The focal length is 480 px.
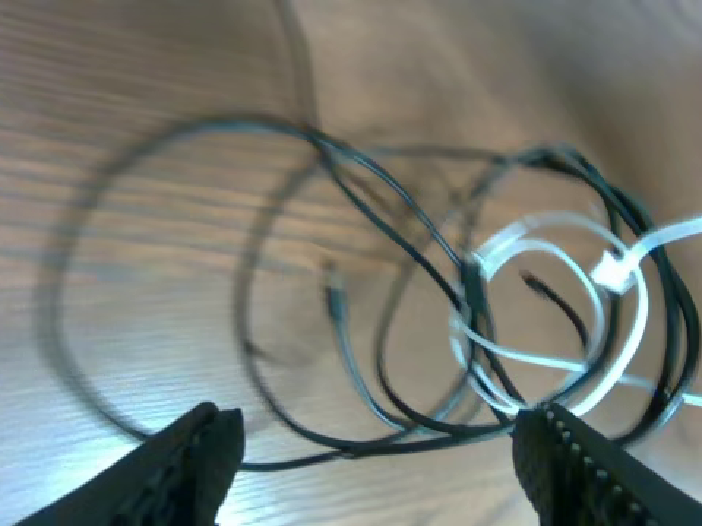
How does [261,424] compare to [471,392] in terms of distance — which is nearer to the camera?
[261,424]

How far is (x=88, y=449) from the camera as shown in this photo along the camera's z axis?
24.9cm

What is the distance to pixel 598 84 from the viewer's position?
17.01 inches

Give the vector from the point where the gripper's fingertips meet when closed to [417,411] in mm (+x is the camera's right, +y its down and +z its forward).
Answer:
(43, 72, 242)

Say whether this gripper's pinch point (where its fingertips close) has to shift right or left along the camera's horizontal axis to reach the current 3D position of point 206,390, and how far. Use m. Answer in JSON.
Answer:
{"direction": "left", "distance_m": 0.087}

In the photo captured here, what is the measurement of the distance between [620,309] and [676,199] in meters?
0.151

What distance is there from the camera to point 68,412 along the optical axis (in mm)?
246

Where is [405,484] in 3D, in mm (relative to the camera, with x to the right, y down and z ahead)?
(39, 156, 332)

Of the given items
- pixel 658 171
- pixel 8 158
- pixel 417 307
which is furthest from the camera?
pixel 658 171

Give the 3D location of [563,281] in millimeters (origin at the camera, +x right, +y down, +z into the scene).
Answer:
(188, 16, 406)

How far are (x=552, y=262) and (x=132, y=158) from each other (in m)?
0.327

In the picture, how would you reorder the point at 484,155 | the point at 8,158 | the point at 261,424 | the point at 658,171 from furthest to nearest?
the point at 658,171 > the point at 484,155 > the point at 261,424 > the point at 8,158

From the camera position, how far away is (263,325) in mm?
290

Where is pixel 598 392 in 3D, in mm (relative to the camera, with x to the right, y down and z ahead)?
(229, 119, 422)

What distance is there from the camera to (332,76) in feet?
1.025

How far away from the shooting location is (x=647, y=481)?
0.064 meters

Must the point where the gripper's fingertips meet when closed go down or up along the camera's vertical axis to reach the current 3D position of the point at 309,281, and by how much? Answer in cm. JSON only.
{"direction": "up", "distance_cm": 2.2}

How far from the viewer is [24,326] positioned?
9.41 inches

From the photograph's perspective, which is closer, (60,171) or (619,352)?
(60,171)

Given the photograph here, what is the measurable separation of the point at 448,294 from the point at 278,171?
0.497 ft

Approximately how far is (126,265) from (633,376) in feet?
1.488

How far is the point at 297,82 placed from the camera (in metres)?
0.302

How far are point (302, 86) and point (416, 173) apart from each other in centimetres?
9.8

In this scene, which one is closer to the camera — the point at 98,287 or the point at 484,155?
the point at 98,287

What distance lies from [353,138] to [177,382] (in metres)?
0.185

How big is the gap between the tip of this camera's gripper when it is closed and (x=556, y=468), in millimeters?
34

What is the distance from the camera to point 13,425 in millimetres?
237
